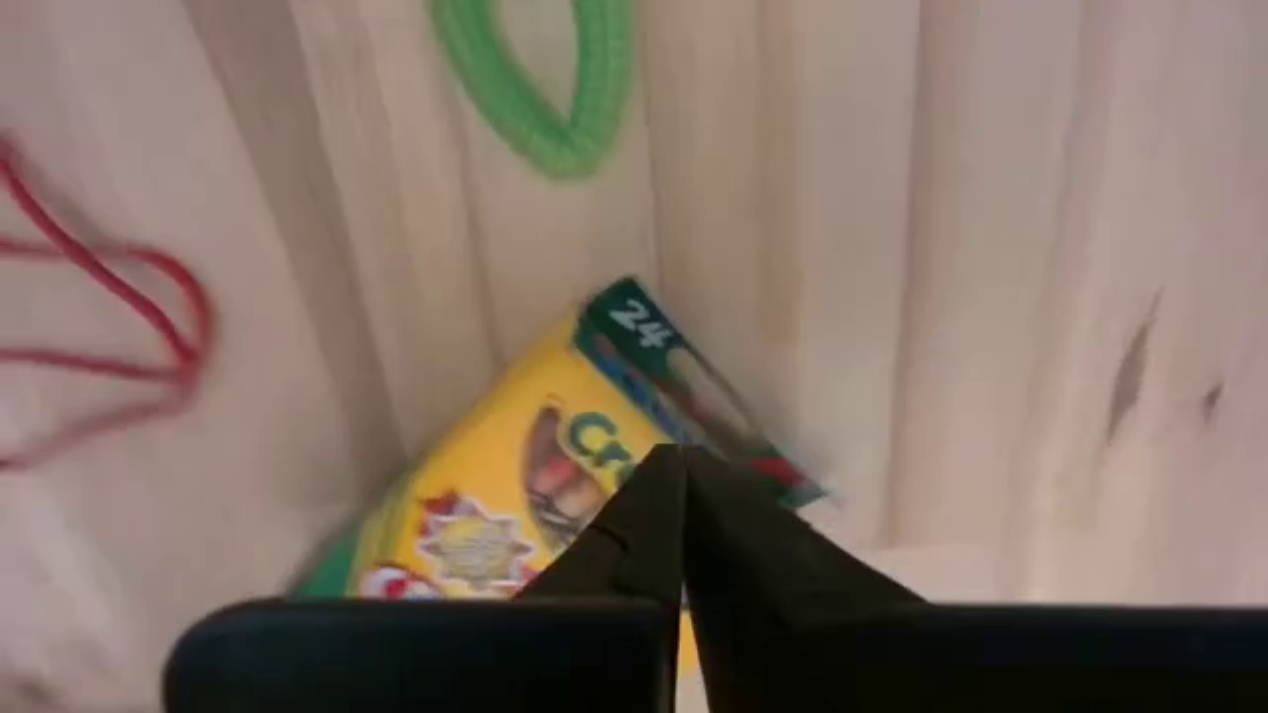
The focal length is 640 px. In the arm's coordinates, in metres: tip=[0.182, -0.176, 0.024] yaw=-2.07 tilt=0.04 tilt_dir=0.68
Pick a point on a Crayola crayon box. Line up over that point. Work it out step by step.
Crayola crayon box: pixel (615, 389)
Spot straight below the gripper: (683, 395)
Error right in the picture: about -0.015 m
Error up in the picture: about 0.006 m
Picture right, in the arm's axes = (cos(yaw), sin(yaw)) = (cos(-2.07), sin(-2.07)) = (-0.479, -0.878)
Picture up, in the arm's axes = (-sin(yaw), cos(yaw)) = (0.878, -0.479)
Move = error right * picture right + error up * picture up = -0.015 * (-0.479, -0.878) + 0.006 * (0.878, -0.479) = (0.012, 0.010) m
New position = tip + move = (0.182, -0.176) + (0.012, 0.010) = (0.194, -0.166) m
Distance to move = sqrt(0.012^2 + 0.010^2) = 0.016 m
Lined up before the move (within 0.02 m)? 0.016 < 0.02, so yes
